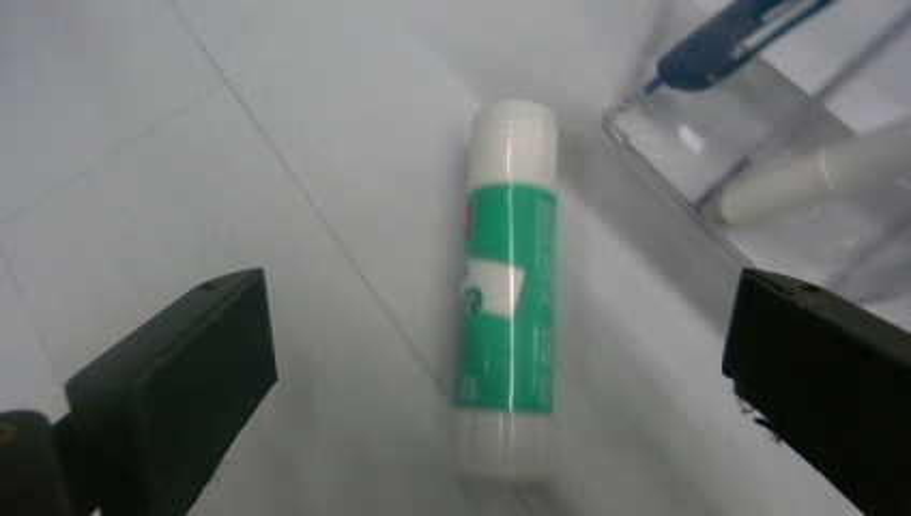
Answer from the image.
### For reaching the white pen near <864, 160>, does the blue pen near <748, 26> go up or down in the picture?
Down.

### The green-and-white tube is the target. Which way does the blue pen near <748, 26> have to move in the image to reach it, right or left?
Left.

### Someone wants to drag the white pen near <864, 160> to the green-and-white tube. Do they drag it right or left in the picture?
Left.

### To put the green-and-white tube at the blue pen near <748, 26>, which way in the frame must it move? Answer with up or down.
Up.

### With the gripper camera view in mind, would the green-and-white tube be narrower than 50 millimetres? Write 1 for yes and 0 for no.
1

